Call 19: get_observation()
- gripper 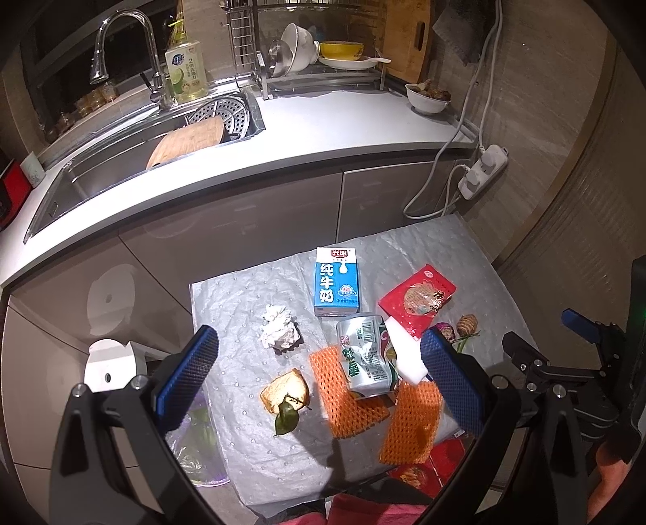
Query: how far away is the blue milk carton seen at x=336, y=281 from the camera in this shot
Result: 375 millimeters.
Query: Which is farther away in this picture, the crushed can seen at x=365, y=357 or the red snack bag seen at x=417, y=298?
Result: The red snack bag.
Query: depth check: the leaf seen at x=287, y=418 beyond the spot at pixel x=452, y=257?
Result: No.
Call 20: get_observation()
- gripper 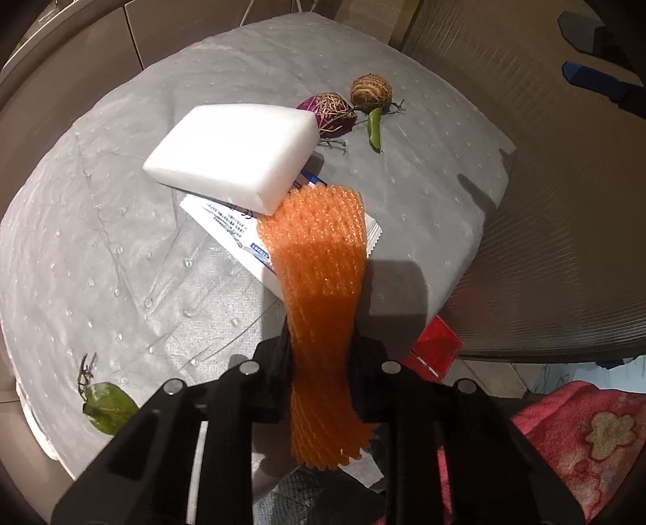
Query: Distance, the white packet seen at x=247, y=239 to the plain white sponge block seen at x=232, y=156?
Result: 47 millimeters.
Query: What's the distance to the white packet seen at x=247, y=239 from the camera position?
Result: 136 millimeters.
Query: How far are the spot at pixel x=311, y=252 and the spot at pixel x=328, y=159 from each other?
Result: 80 millimeters.
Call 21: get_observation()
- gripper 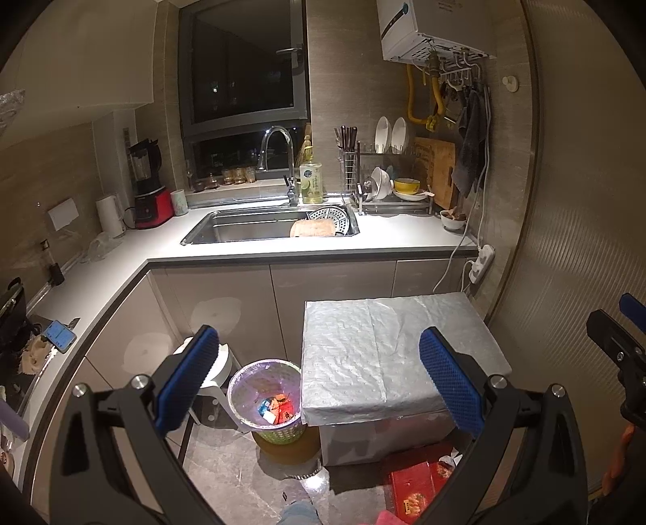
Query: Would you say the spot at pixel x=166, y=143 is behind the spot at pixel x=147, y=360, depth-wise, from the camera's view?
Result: Yes.
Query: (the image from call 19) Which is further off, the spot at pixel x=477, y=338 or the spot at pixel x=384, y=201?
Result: The spot at pixel x=384, y=201.
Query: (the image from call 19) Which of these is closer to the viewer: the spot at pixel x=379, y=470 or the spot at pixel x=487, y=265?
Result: The spot at pixel x=379, y=470.
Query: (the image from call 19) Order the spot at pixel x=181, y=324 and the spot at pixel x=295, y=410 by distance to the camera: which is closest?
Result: The spot at pixel x=295, y=410.
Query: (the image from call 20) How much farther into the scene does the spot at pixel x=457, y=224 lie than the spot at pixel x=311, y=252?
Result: 50 millimeters.
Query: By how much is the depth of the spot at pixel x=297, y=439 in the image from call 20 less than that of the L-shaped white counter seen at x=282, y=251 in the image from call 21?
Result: 740 millimeters.
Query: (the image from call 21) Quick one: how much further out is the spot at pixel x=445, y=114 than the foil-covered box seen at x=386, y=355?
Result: 161 millimeters.
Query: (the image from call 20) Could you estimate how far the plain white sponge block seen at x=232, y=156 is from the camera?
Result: 110 millimeters.
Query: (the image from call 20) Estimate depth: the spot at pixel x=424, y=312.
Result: 142 millimeters.
